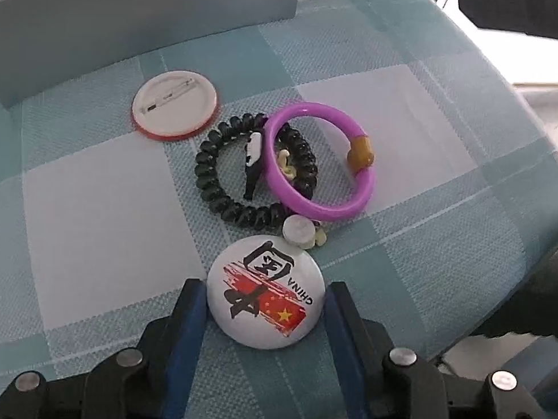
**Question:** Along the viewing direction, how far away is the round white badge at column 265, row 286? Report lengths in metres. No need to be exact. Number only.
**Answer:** 0.12

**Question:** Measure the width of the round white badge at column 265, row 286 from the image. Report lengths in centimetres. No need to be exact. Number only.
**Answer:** 4

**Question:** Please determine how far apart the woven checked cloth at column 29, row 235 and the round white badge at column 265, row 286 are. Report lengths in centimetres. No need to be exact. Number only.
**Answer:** 10

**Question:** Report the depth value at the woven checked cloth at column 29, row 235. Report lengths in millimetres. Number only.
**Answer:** 126

